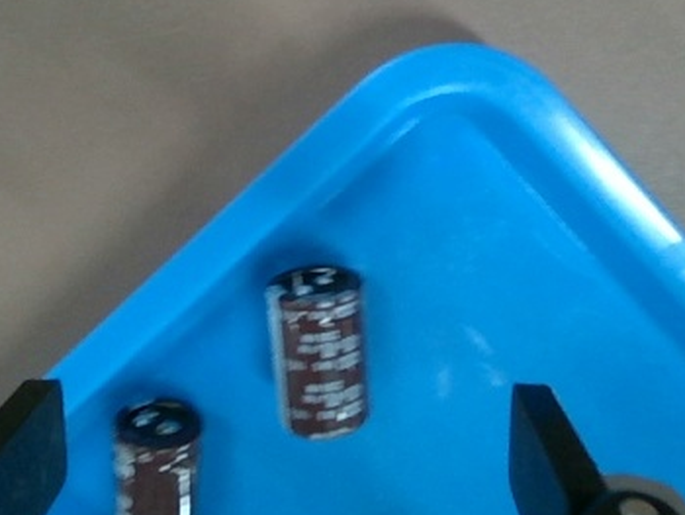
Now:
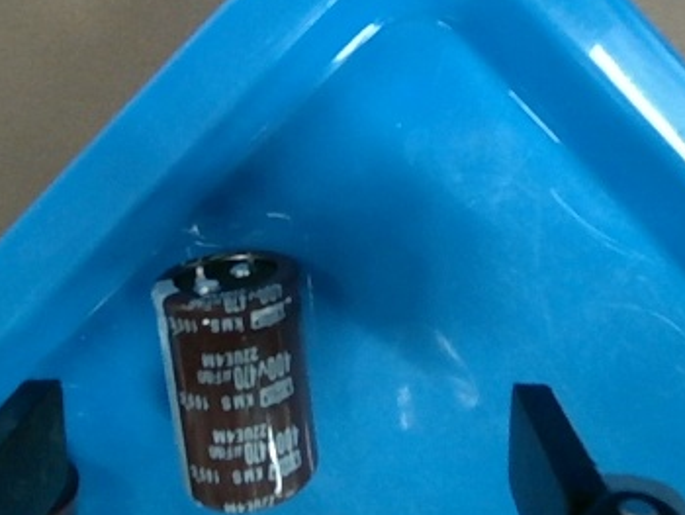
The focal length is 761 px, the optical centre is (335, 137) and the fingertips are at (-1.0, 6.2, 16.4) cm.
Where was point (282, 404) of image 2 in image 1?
[352, 368]
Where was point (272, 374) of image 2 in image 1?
[346, 348]
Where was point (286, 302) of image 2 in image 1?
[356, 302]
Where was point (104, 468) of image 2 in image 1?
[217, 414]
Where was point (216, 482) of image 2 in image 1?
[306, 418]
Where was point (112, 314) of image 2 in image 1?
[232, 307]
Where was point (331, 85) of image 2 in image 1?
[386, 157]
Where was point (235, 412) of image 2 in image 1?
[321, 372]
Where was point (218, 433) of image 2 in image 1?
[308, 386]
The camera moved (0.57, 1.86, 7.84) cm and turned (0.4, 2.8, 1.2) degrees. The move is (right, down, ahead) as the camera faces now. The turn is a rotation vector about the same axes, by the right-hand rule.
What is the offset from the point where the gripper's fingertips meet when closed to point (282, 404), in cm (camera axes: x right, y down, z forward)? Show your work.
In image 1: (352, 368)
Lens distortion: small
Without the rotation = (352, 368) rotated by (-0.4, -2.8, -1.2) degrees = (320, 374)
Disparity in x = 320 - 282 = 38 px
Pixels from centre = 320 - 335 = -15 px
Depth = (focal length * move right - pixels from centre * move ahead) / disparity = (761 * 0.57 - (-15) * 7.84) / 38 = (433.77 - (-117.6)) / 38 = 551.37 / 38 = 14.5 cm
Right of the camera = (x - centre x) * depth / focal length = (282 - 335) * 14.5 / 761 = -1.0 cm
Down from the camera = (y - centre y) * depth / focal length = (404 - 137) * 14.5 / 761 = 5.1 cm
From the fingertips = (right, down, depth) - fingertips = (-1.0, 5.1, 14.5) - (-1.0, 6.2, 16.4) = (0.0, -1.1, -1.9) cm
Would closing now pinch that exact spot? maybe
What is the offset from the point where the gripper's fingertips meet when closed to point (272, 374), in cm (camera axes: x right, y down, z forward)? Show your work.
In image 1: (346, 348)
Lens distortion: small
Without the rotation = (346, 348) rotated by (-0.4, -2.8, -1.2) degrees = (313, 354)
Disparity in x = 313 - 272 = 41 px
Pixels from centre = 313 - 335 = -22 px
Depth = (focal length * move right - pixels from centre * move ahead) / disparity = (761 * 0.57 - (-22) * 7.84) / 41 = (433.77 - (-172.48)) / 41 = 606.25 / 41 = 14.8 cm
Right of the camera = (x - centre x) * depth / focal length = (272 - 335) * 14.8 / 761 = -1.2 cm
Down from the camera = (y - centre y) * depth / focal length = (374 - 137) * 14.8 / 761 = 4.6 cm
From the fingertips = (right, down, depth) - fingertips = (-1.2, 4.6, 14.8) - (-1.0, 6.2, 16.4) = (-0.2, -1.6, -1.6) cm
Would closing now pinch that exact spot? maybe
